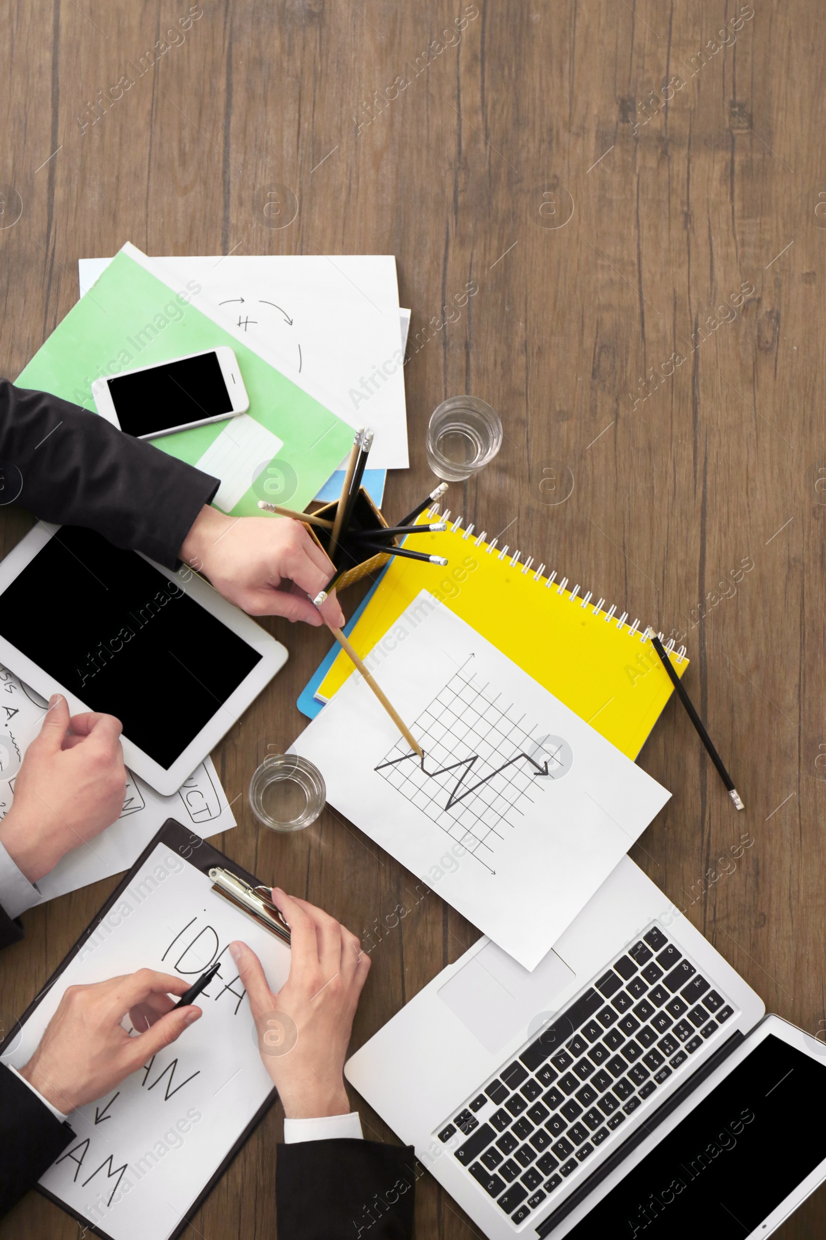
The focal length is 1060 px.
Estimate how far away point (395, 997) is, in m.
0.97
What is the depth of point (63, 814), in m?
0.92
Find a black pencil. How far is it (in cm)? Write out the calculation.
Pixel: (697, 723)
Opposite edges: (651, 634), (742, 809)
Size in pixels = √((742 - 651)² + (809 - 634)²) = 197 px
Actual size ≈ 18.5 cm
Depth = focal length · actual size / size in pixels = 1060 · 18.5 / 197 = 99.5 cm
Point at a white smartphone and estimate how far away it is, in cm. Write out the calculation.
Pixel: (172, 394)
Opposite edges: (97, 408), (243, 381)
Size in pixels = √((243 - 97)² + (408 - 381)²) = 148 px
Actual size ≈ 13.7 cm
Depth = focal length · actual size / size in pixels = 1060 · 13.7 / 148 = 98.1 cm
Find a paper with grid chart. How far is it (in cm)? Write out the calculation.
Pixel: (479, 780)
Opposite edges: (368, 665), (594, 888)
Size in pixels = √((594 - 368)² + (888 - 665)²) = 317 px
Actual size ≈ 29.3 cm
Depth = focal length · actual size / size in pixels = 1060 · 29.3 / 317 = 98.0 cm
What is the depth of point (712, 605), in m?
1.02
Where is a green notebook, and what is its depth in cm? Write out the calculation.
Pixel: (178, 331)
Opposite edges: (77, 304), (327, 478)
Size in pixels = √((327 - 77)² + (478 - 304)²) = 305 px
Actual size ≈ 28.2 cm
Depth = focal length · actual size / size in pixels = 1060 · 28.2 / 305 = 98.0 cm
